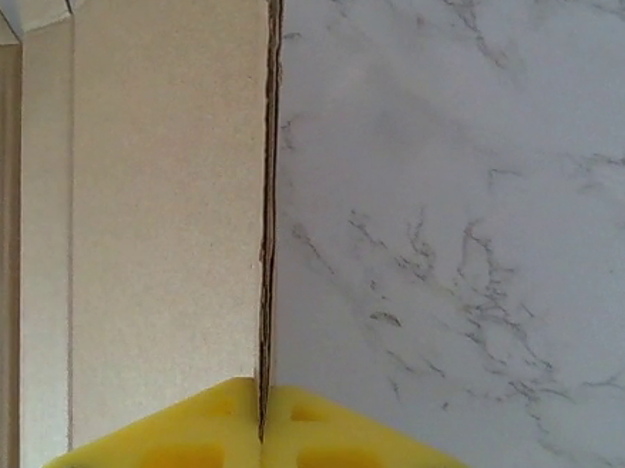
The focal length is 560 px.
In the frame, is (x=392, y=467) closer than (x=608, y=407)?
Yes

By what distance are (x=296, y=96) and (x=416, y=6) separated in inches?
2.91

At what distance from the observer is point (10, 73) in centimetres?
26.9

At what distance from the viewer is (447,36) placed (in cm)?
27.7

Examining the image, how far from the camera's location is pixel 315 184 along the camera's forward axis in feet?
0.918

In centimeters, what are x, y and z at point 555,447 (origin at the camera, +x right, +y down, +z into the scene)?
(11.1, 9.8, 27.5)

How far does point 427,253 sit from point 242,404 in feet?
0.677

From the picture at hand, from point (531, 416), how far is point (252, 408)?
0.756 feet

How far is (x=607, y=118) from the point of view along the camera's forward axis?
0.898 ft

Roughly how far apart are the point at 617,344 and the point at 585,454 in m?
0.052

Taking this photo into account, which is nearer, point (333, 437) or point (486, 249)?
point (333, 437)

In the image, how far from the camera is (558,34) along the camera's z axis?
0.901 feet

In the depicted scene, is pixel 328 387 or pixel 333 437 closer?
pixel 333 437

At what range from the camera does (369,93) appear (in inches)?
10.97

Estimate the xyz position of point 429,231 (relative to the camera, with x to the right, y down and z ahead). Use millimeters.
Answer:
(56, -2, 278)

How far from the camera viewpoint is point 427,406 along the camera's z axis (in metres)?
0.278

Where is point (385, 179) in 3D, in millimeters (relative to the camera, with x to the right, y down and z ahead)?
(35, -27, 278)

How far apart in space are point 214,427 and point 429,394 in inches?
8.63

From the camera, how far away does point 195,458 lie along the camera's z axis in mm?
72

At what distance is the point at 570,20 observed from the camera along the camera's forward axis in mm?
274

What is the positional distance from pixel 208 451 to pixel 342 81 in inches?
9.22
